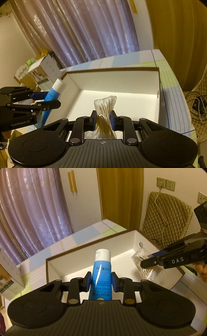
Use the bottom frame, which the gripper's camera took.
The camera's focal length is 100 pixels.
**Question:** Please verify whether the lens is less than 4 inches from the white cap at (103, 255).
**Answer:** no

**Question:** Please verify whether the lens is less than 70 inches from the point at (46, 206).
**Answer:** yes

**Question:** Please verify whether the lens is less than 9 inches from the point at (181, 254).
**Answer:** yes

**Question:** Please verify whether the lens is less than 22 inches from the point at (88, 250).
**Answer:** yes

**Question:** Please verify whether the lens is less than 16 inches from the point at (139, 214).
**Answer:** no

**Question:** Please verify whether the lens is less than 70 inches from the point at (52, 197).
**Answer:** yes

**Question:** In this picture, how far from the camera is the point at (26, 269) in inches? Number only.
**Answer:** 15.1

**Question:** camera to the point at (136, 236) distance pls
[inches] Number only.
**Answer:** 14.4

